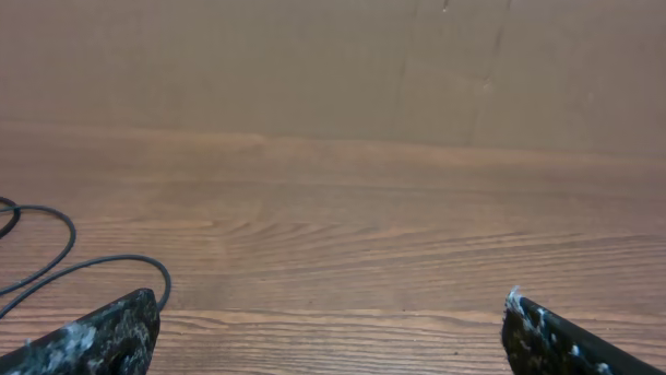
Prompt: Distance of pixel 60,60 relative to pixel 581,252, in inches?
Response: 30.1 in or so.

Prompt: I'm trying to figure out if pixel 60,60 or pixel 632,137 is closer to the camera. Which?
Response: Pixel 60,60 is closer to the camera.

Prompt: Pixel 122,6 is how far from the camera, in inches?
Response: It's about 20.0 in away.

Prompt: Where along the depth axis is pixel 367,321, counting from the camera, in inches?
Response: About 11.6 in.

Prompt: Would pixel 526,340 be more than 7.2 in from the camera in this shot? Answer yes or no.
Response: no

